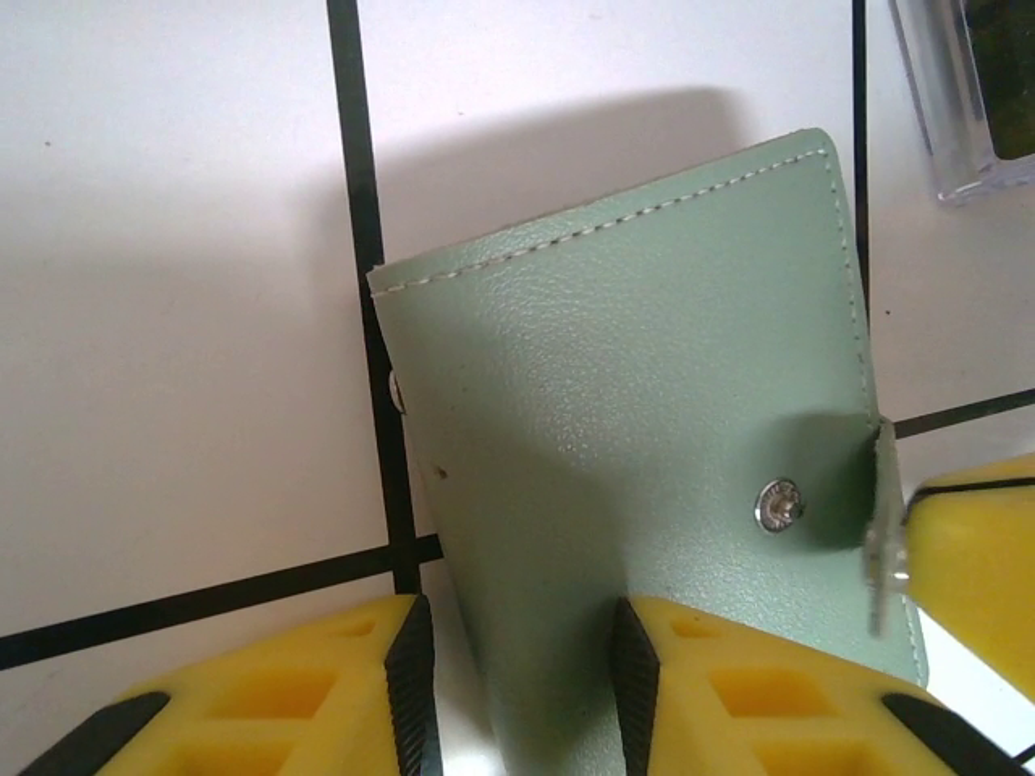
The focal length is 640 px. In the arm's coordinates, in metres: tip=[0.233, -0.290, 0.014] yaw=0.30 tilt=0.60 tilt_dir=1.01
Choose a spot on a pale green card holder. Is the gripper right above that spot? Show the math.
Pale green card holder: pixel (620, 362)
Spot straight below the gripper: (524, 624)
Error right in the image: about 0.008 m
Error up in the image: about 0.038 m
Image right, in the arm's axes = (cos(yaw), sin(yaw)) = (cos(0.30), sin(0.30)) = (0.955, 0.296)
Image up, in the arm's axes = (-sin(yaw), cos(yaw)) = (-0.296, 0.955)
Move = error right * image right + error up * image up = 0.008 * (0.955, 0.296) + 0.038 * (-0.296, 0.955) = (-0.004, 0.039) m
New position = tip + move = (0.233, -0.290) + (-0.004, 0.039) = (0.229, -0.251) m
Length of the move = sqrt((-0.004)^2 + 0.039^2) = 0.039 m
Lined up (within 0.02 m)? 0.039 >= 0.02, so no
